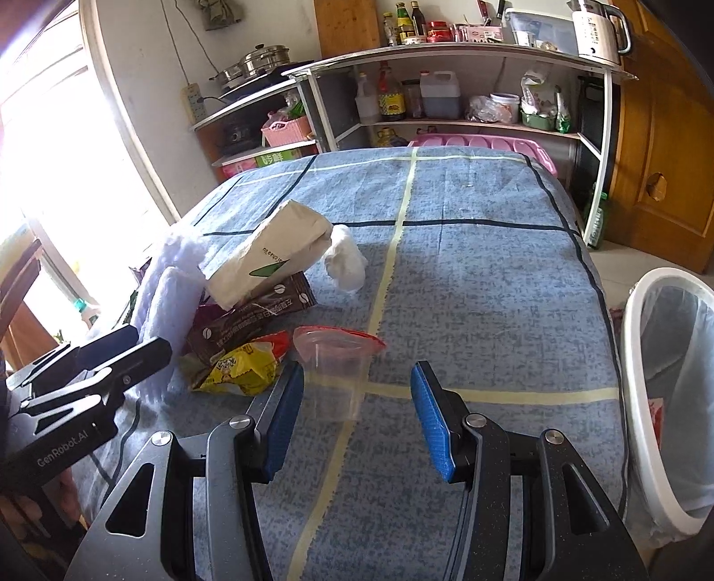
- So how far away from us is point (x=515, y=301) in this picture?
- approximately 6 in
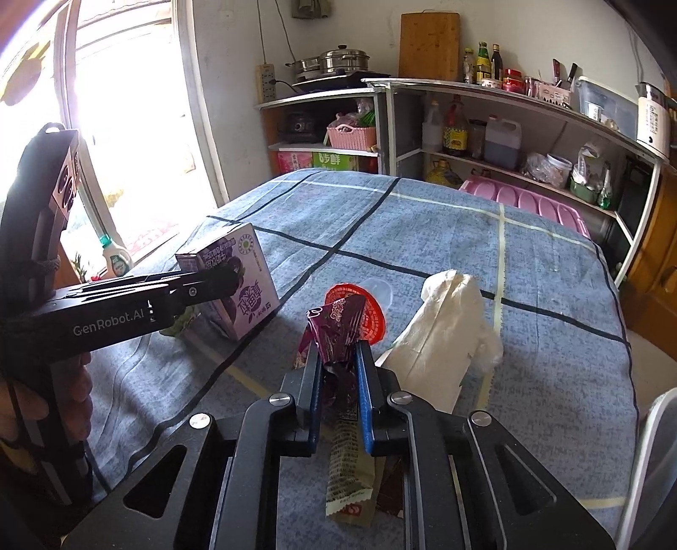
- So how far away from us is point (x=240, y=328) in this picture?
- approximately 7 in
